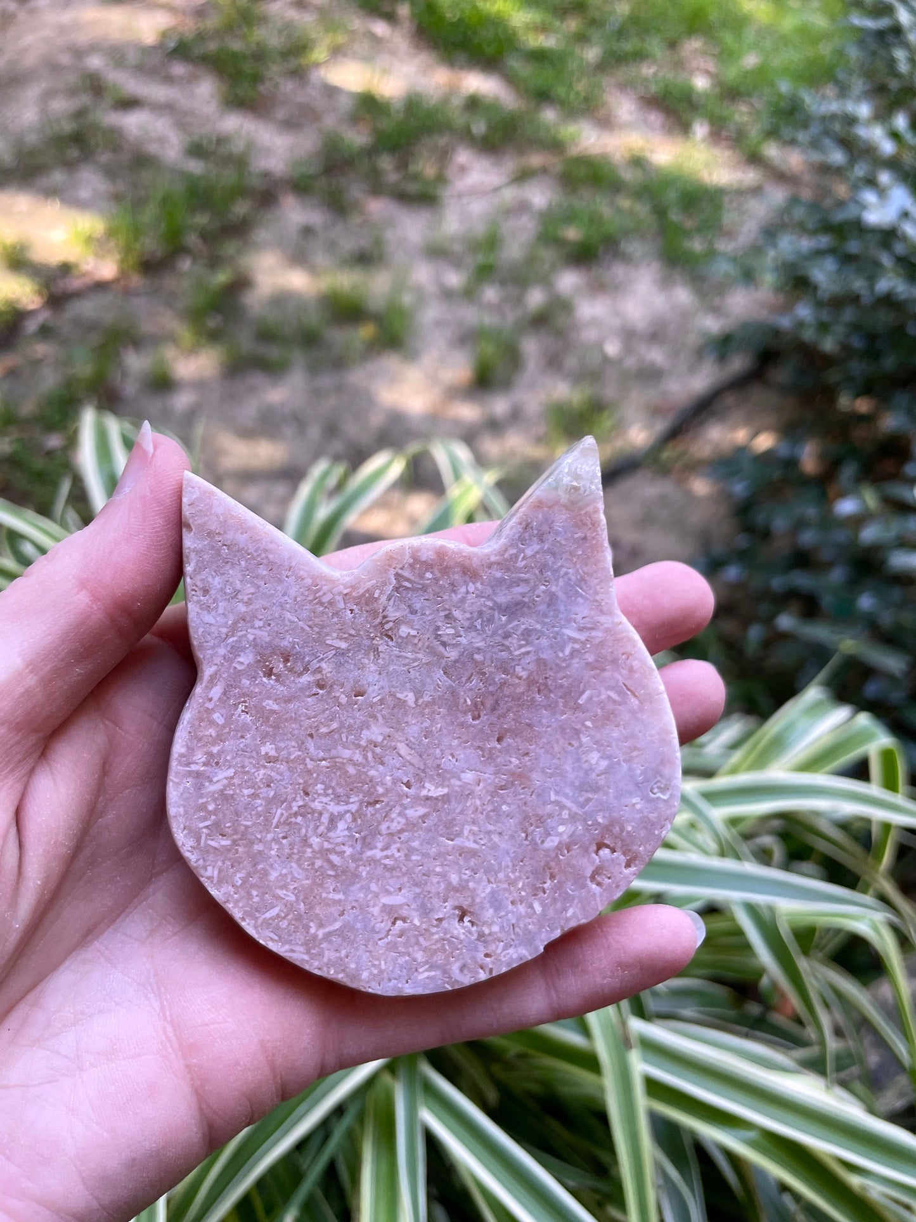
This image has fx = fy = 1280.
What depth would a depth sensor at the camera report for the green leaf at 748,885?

0.408m from the camera.

